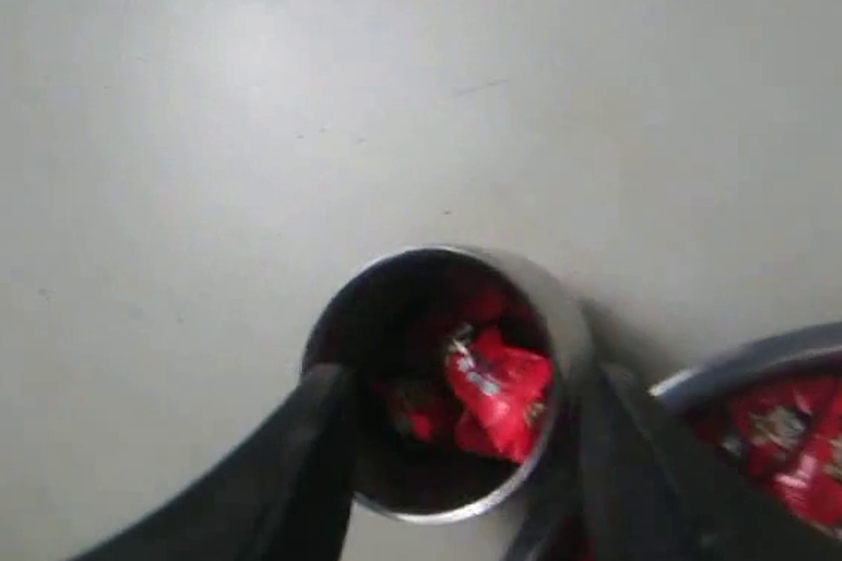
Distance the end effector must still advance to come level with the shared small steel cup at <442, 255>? approx. 65 millimetres
